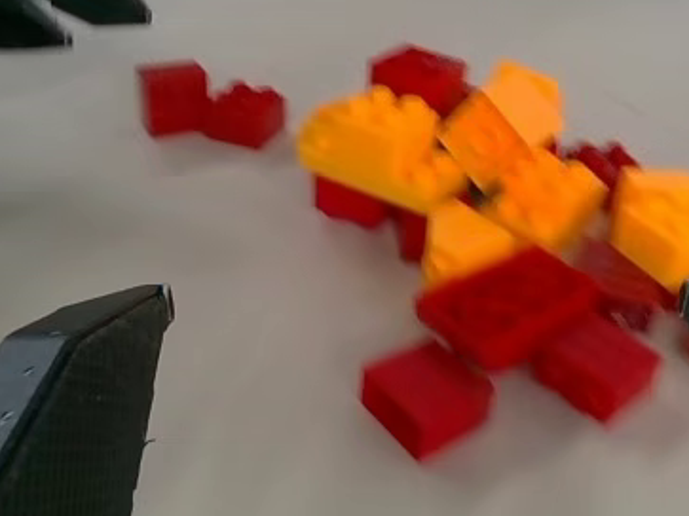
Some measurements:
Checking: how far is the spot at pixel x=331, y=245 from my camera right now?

Along the camera's viewing axis, the spot at pixel x=331, y=245 is 305 millimetres out.

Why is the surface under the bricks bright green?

The surface isn't bright green; it's a pale, greyish white.

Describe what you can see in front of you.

A loose pile of red and yellow-orange toy building bricks lies on a pale surface, with a couple of red ones set apart from the rest. Dark parts that look like my gripper's fingers show at the edges, and the picture is somewhat blurry.

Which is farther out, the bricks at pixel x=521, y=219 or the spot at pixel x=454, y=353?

Looking at the bricks at pixel x=521, y=219 and the spot at pixel x=454, y=353, the one further back is the bricks at pixel x=521, y=219.

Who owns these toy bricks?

I can't tell from the photo who owns them.

